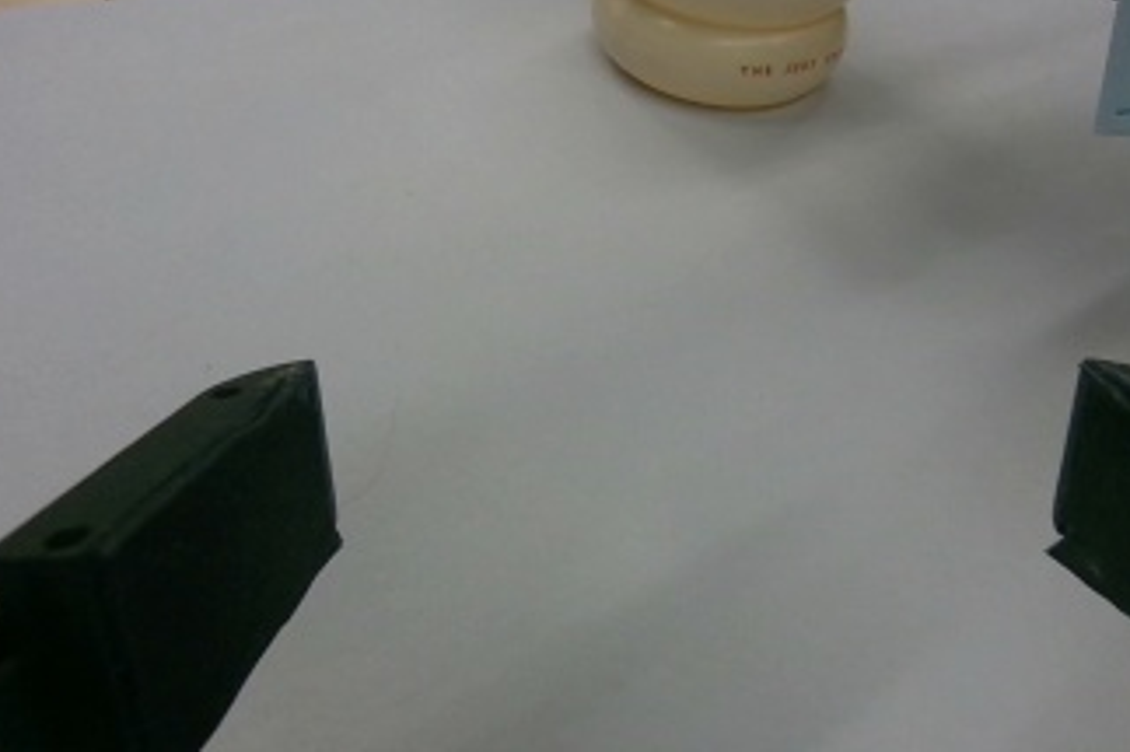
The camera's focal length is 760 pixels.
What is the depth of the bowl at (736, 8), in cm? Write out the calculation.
True size ~ 9.4 cm
Edge pixels: (592, 10), (844, 10)
Apparent size = 844 - 592 = 252 px
Distance = focal length * true size / apparent size = 760 * 9.4 / 252 = 28.3 cm
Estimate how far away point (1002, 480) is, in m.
0.193
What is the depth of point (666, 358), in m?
0.208
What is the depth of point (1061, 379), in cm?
22.0
